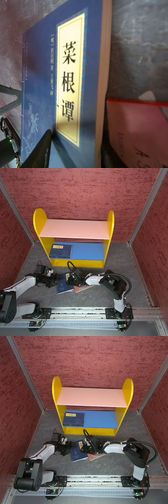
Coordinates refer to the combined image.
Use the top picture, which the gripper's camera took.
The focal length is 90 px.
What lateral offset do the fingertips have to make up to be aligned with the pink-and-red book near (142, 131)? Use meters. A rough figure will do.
From here, 0.05 meters right.
